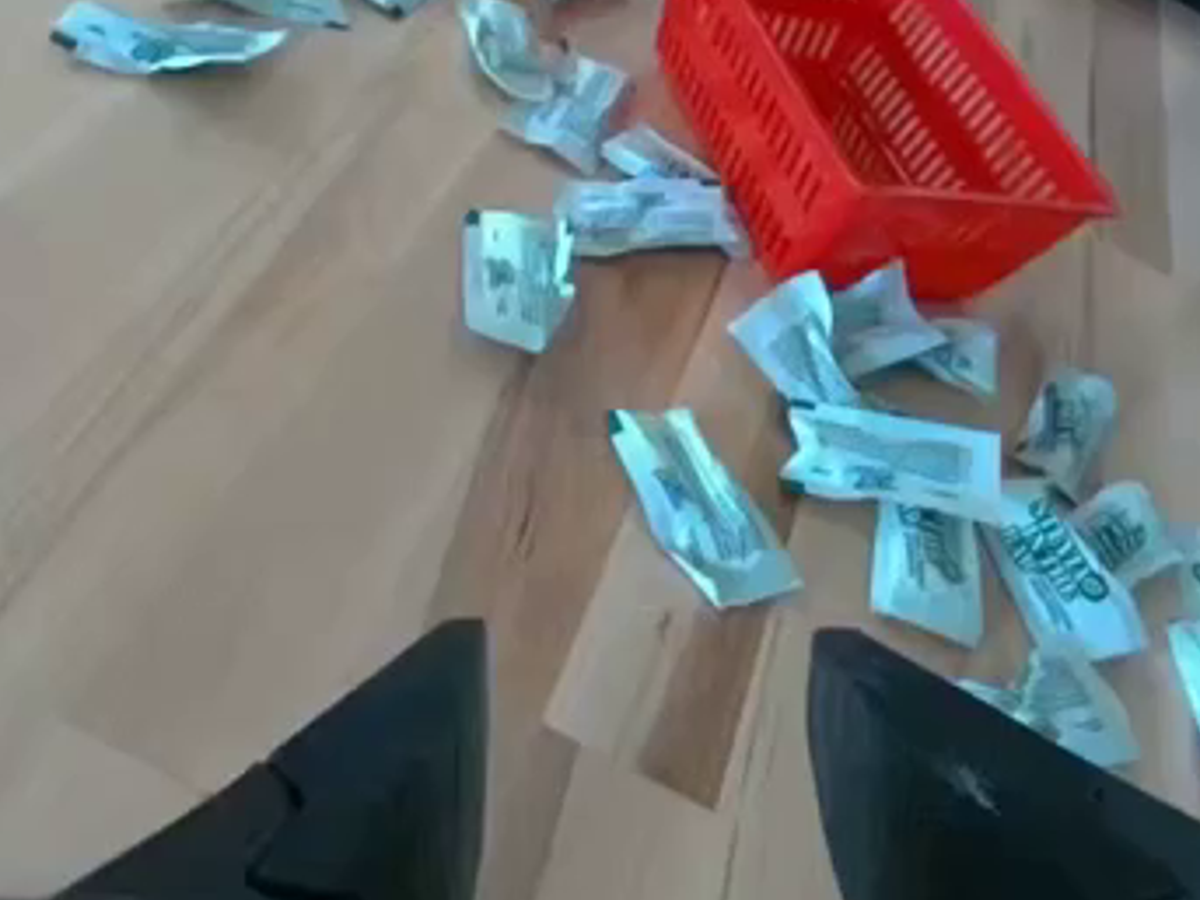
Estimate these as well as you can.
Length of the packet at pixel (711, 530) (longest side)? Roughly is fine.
6 centimeters
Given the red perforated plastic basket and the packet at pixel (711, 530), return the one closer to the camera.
the packet
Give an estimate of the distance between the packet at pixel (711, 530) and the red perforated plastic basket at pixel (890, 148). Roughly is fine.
22 centimeters
